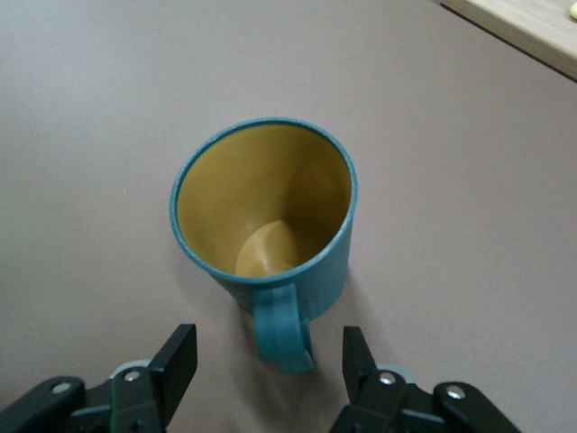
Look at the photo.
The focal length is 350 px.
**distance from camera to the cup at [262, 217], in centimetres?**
Approximately 23.6 cm

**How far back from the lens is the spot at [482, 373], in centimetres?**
Approximately 19.1 cm

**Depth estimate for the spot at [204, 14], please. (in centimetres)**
Approximately 39.0 cm

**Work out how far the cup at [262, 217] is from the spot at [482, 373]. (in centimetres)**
Approximately 15.8 cm

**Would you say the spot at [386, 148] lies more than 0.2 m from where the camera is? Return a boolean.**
True

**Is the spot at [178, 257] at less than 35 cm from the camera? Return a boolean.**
True

